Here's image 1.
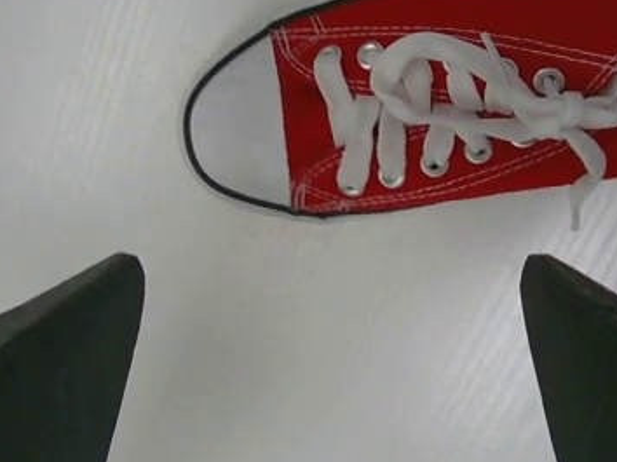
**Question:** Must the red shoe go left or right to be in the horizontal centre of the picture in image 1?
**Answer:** left

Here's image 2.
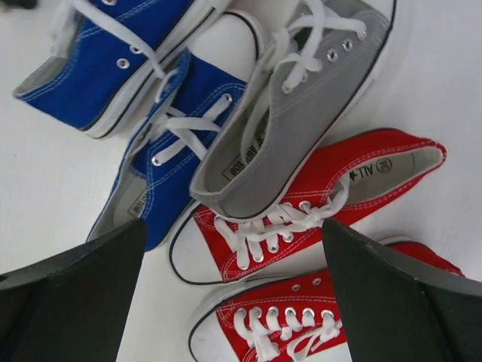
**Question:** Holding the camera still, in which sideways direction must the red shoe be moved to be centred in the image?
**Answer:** left

